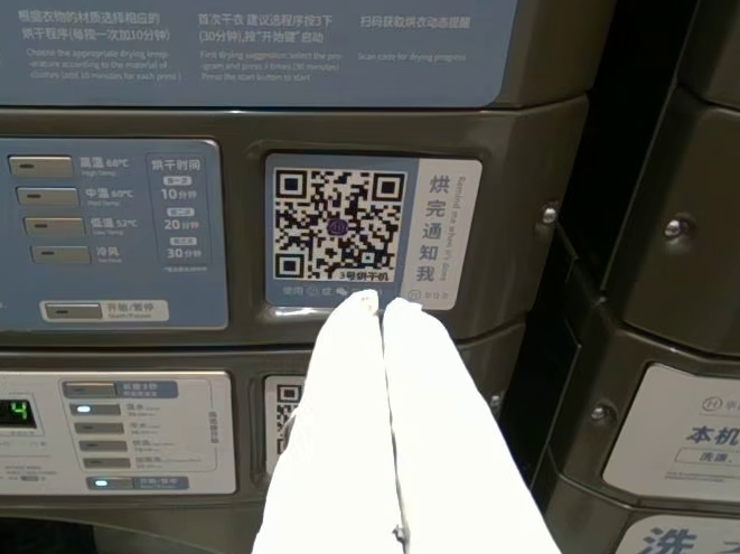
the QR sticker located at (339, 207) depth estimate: 34.7 cm.
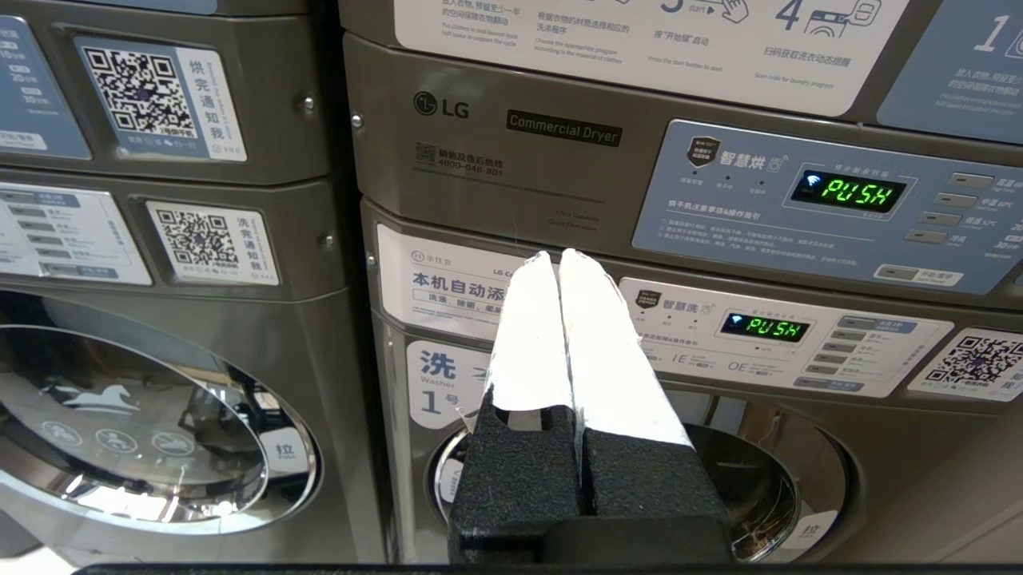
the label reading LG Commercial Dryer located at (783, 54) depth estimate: 29.9 cm.
